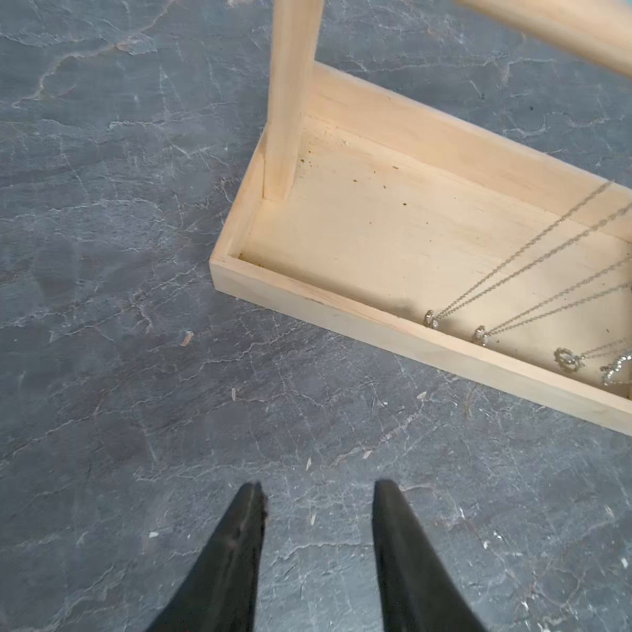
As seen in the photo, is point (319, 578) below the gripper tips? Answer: yes
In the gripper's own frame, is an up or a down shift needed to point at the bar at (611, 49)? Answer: up
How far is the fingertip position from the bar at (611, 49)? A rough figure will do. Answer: about 16 cm
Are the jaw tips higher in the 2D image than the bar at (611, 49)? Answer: no
